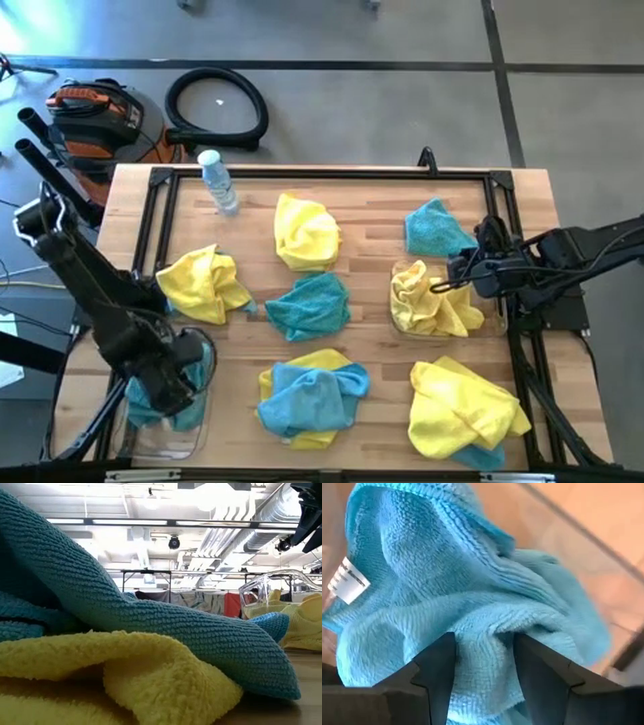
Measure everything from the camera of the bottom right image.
how far away is the point at [322, 562] from the camera in this shot
(A) 4 inches
(B) 6 inches
Answer:
(B)
Which is further into the scene, the point at [412, 537] or the point at [479, 704]?
(A) the point at [412, 537]
(B) the point at [479, 704]
Answer:
(A)
Tell me the distance from the viewpoint to the point at [437, 492].
(A) 2 inches
(B) 9 inches
(C) 4 inches
(D) 20 inches
Answer:
(C)
Compute the depth of the point at [459, 632] in camera coordinates.
(A) 4 inches
(B) 6 inches
Answer:
(A)
How far does the camera sit from the point at [632, 675]?
(A) 23 inches
(B) 15 inches
(C) 10 inches
Answer:
(C)
